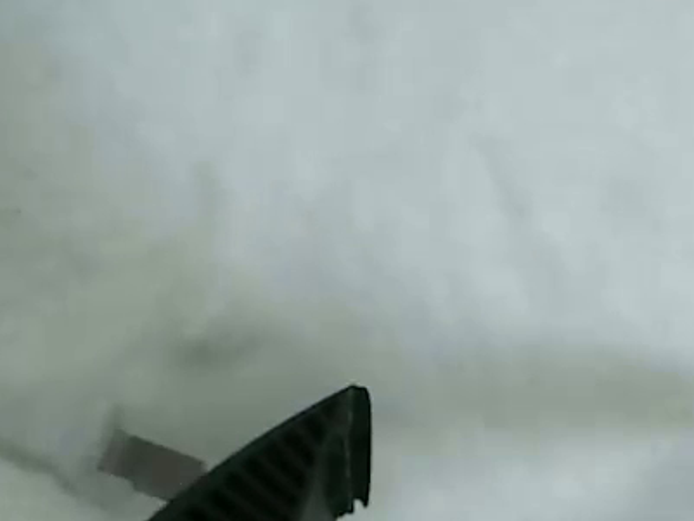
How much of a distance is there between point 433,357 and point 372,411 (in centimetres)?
1.4

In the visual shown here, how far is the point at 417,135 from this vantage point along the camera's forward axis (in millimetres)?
122

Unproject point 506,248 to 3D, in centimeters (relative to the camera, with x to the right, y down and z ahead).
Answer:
(2.6, -0.2, 12.4)

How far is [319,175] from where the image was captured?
0.411 ft

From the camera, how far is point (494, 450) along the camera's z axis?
0.132 m

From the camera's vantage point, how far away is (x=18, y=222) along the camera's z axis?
133 mm

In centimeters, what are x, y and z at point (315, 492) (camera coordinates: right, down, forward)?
(-0.4, 3.2, 10.6)

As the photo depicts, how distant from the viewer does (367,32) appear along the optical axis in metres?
0.120

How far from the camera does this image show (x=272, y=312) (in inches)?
5.16

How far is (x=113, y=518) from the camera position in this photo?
5.62 inches

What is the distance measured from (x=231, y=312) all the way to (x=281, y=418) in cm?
2.0

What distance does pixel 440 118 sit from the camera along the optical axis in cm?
12.1

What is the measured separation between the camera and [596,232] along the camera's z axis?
0.122m

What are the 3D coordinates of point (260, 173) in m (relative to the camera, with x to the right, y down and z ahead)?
(-0.014, -0.014, 0.126)

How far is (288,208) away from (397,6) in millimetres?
35

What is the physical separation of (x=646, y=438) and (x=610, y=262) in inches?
1.26

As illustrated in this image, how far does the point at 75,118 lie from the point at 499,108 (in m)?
0.066

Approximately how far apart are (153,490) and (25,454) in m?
0.024
